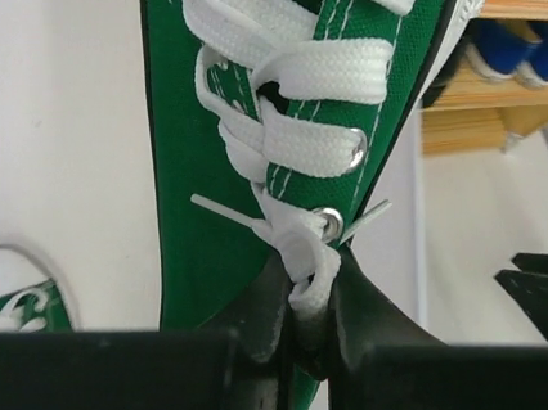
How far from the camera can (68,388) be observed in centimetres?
3.5

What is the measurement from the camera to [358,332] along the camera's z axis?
77 millimetres

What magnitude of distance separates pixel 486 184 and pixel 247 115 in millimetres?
725

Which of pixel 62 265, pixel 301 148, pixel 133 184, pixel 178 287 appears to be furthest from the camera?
pixel 133 184

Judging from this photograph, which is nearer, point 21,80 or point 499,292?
point 21,80

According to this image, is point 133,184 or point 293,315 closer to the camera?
point 293,315

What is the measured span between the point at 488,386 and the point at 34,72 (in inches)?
26.12

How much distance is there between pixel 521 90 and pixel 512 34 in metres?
0.091

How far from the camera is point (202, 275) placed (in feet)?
0.571

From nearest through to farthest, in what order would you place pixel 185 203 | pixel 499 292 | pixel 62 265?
1. pixel 185 203
2. pixel 62 265
3. pixel 499 292

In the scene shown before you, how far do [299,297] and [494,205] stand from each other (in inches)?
28.84

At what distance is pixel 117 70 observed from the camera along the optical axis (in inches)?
25.10

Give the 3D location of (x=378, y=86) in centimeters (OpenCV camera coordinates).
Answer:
(2.2, -2.5, 10.3)

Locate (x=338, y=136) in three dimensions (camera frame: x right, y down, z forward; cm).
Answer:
(1.4, -1.4, 10.6)

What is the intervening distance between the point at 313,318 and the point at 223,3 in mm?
68

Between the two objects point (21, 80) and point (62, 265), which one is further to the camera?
point (21, 80)

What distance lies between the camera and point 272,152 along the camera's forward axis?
0.112m

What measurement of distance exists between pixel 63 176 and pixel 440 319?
19.28 inches

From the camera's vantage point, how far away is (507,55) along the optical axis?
0.582m

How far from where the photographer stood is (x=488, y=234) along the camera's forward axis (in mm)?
725

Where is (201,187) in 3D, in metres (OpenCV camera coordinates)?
(-0.022, -0.006, 0.156)

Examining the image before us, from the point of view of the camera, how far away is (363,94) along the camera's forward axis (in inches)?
4.02

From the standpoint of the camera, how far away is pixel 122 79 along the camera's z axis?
0.635 meters
